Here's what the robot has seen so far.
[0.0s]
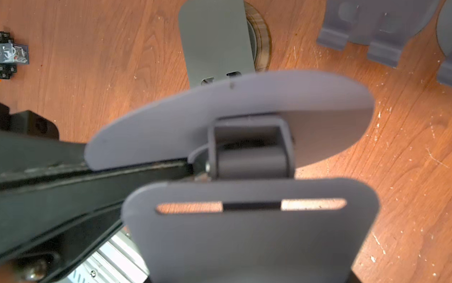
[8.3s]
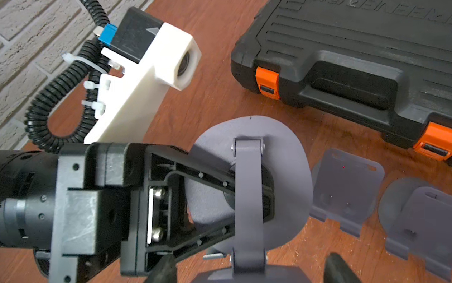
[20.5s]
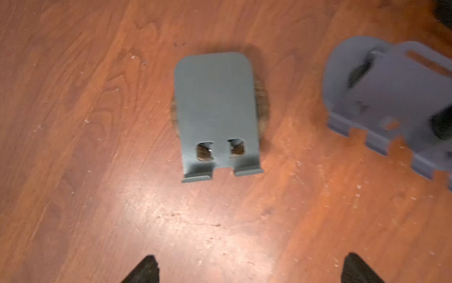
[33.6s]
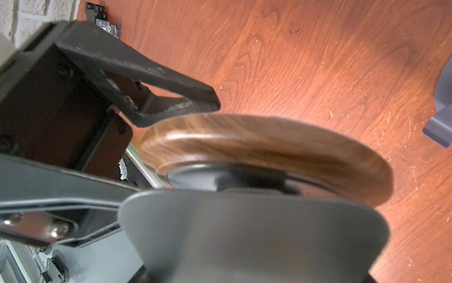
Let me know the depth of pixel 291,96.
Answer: 0.271 metres
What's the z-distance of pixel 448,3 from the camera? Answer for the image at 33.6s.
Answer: 0.178 metres
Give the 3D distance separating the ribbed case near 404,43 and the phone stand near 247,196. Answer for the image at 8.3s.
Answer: 0.300 metres
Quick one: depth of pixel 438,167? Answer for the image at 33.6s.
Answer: 0.203 metres
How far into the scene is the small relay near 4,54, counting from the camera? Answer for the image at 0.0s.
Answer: 0.400 metres
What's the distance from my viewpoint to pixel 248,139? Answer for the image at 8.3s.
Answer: 0.145 metres
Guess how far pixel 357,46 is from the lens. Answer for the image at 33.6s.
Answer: 0.223 metres
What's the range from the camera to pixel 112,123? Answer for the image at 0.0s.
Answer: 0.070 metres
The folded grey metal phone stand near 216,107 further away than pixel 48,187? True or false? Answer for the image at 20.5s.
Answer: false
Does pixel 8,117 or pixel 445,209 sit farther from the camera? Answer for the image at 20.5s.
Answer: pixel 8,117
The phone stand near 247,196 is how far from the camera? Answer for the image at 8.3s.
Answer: 0.128 metres
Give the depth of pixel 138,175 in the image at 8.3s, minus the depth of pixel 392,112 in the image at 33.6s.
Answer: -0.073 metres
